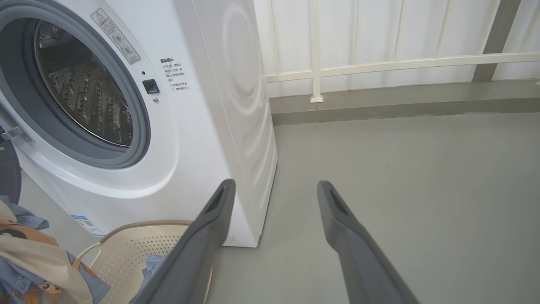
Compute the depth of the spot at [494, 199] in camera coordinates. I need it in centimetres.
56.6 cm.
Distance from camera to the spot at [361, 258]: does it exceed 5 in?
No.
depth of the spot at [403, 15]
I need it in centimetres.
88.5 cm.
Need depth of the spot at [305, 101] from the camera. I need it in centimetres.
118.9 cm.
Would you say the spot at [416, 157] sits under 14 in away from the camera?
No.
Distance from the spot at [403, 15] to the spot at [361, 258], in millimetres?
1156 mm.
